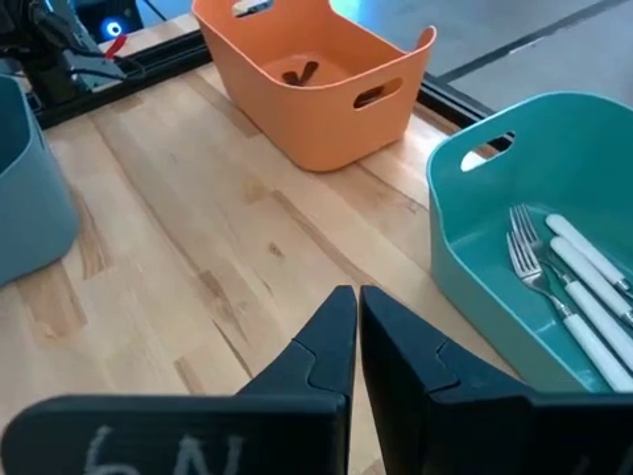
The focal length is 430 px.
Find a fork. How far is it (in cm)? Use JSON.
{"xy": [524, 259], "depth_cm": 38.1}
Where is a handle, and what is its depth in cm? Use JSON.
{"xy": [561, 226], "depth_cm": 39.7}
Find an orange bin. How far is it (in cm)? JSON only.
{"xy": [330, 119], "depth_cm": 41.0}
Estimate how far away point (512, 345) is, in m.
0.301
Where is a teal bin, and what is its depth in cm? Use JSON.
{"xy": [599, 166], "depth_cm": 36.7}
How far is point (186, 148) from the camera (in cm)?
52.4
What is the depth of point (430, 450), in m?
0.061
